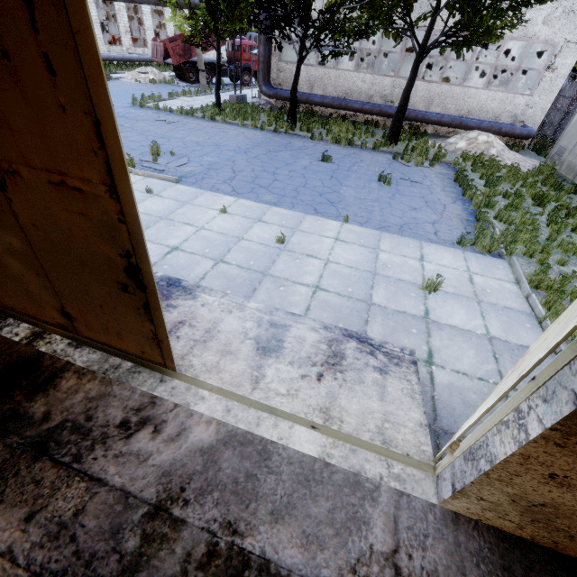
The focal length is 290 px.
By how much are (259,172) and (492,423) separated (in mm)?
9690

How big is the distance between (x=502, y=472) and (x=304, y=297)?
3550 millimetres

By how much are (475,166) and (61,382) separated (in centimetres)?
1555

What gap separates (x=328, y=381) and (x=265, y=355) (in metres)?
0.87

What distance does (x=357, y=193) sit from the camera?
30.9ft

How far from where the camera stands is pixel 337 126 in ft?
56.4

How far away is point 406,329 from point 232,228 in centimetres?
437

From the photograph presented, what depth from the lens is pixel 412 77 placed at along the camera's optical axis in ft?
45.1

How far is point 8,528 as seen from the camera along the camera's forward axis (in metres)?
2.14

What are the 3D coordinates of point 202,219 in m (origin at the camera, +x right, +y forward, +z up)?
(-2.08, 6.98, 1.67)

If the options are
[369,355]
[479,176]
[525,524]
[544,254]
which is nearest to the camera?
[525,524]

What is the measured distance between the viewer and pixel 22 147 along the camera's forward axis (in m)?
2.01

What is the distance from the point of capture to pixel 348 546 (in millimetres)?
2254

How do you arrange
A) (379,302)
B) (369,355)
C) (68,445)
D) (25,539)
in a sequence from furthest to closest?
(379,302) → (369,355) → (68,445) → (25,539)

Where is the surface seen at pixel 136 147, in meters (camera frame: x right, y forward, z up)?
(-5.70, 10.82, 5.29)

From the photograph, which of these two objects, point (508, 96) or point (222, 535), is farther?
point (508, 96)

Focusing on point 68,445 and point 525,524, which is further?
point 68,445

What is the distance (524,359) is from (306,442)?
96.7 inches

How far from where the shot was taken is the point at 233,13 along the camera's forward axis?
13258mm

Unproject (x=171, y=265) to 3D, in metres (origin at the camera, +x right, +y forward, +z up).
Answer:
(-2.21, 5.46, 0.44)

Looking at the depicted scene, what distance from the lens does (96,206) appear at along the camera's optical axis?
212 centimetres

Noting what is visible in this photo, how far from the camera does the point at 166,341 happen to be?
2.93 metres

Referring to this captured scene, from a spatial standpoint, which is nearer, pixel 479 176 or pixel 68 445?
pixel 68 445
